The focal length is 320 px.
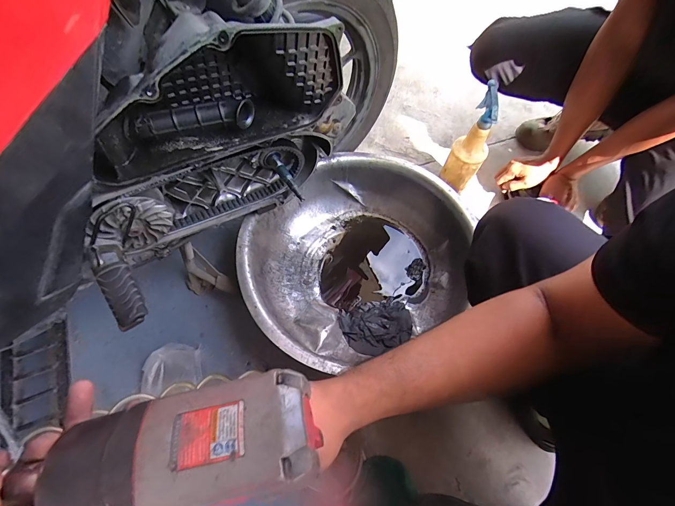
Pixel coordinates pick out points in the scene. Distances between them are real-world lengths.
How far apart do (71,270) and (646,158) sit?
0.947 meters

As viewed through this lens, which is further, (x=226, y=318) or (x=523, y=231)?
(x=226, y=318)

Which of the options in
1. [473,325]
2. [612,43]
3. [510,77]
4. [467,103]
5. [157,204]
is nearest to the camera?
[473,325]

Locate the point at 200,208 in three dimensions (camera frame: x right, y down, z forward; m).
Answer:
(-0.255, -0.083, 0.595)

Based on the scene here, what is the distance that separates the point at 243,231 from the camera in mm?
655

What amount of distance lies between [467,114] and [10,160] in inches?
43.08

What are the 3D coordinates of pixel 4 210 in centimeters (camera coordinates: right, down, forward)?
(-30.5, -3.9, 29.3)

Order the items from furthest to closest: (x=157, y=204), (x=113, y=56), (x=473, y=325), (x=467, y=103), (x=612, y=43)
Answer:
(x=467, y=103) → (x=612, y=43) → (x=157, y=204) → (x=113, y=56) → (x=473, y=325)

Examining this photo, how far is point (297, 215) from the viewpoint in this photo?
808 millimetres

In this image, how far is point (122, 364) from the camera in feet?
2.292

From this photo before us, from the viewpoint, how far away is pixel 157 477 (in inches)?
6.74

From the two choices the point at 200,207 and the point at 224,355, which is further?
the point at 224,355

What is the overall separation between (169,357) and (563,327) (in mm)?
690

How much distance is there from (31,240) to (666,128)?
0.944 m

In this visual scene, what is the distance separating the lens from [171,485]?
0.558 feet

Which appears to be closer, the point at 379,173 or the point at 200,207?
the point at 200,207

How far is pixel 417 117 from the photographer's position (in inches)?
39.79

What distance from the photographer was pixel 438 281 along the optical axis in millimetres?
759

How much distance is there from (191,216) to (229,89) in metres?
0.232

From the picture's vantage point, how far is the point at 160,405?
194 millimetres

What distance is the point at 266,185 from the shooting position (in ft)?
2.157

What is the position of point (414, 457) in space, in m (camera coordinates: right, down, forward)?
(0.152, 0.404, 0.630)

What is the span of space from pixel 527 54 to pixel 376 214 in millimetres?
496
